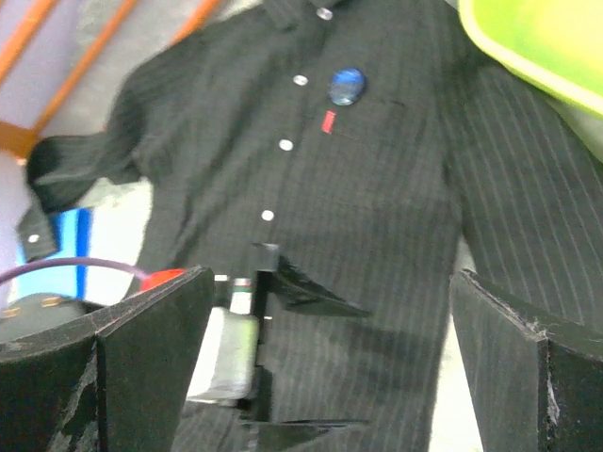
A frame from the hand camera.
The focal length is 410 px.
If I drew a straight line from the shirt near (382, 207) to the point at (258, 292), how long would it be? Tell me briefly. My estimate is 16.9 cm.
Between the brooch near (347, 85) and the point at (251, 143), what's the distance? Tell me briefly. Close to 13.8 cm.
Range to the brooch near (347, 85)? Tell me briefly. Somewhere near 45.1 cm.
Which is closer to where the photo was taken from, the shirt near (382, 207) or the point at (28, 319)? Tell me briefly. The point at (28, 319) is nearer.
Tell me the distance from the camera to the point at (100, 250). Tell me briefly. It's 65.4 cm away.
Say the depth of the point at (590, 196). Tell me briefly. Approximately 30.5 cm.
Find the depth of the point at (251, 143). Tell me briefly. 50.9 cm, roughly.
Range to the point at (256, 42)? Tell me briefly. I'd estimate 51.7 cm.
